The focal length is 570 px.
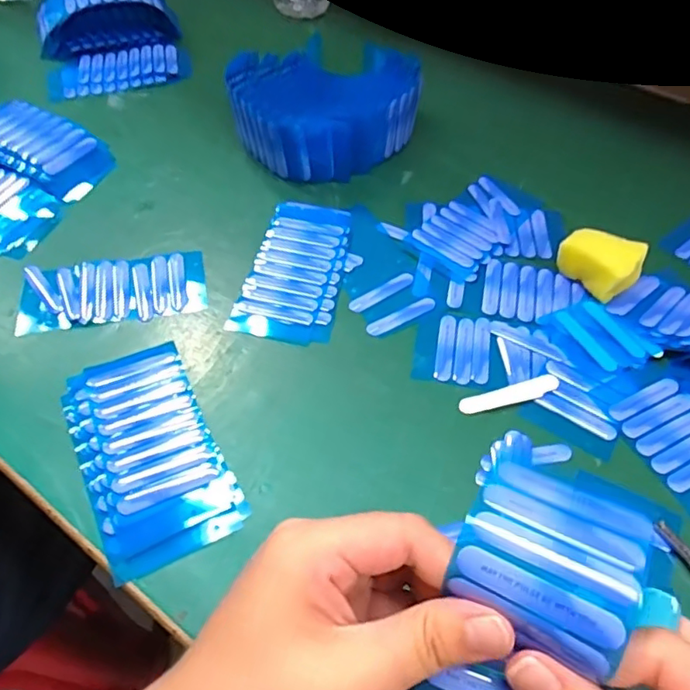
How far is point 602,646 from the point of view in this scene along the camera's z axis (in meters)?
0.166

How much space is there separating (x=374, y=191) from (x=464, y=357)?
17.0 cm

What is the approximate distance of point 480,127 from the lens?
66.3 cm

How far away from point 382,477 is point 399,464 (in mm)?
13

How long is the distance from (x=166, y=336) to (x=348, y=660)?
0.243 meters

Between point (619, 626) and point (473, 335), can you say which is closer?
point (619, 626)

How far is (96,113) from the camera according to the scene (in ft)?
1.684

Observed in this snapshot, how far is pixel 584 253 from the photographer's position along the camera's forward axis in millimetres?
377

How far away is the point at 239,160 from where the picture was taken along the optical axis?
47.4 centimetres

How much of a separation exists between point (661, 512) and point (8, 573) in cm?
51.0

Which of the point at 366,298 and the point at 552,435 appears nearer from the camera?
the point at 552,435

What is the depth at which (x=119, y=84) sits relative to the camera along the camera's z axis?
21.23 inches

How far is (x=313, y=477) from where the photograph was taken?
1.016ft

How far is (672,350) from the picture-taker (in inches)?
13.86

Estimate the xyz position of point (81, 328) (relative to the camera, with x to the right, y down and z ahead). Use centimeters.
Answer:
(-16.9, -1.1, 36.5)

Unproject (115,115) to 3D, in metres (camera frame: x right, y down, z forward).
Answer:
(-0.206, -0.206, 0.510)

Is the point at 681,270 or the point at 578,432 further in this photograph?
the point at 681,270

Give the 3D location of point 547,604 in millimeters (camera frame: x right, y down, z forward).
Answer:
(62, 79, 173)

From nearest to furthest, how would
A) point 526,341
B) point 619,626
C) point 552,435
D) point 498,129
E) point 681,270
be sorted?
point 619,626 → point 552,435 → point 526,341 → point 681,270 → point 498,129

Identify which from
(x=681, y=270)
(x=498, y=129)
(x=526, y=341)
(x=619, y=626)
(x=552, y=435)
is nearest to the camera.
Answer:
(x=619, y=626)

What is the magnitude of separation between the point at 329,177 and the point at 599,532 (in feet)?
1.128

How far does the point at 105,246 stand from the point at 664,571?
1.328 feet

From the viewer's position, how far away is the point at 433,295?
0.386m
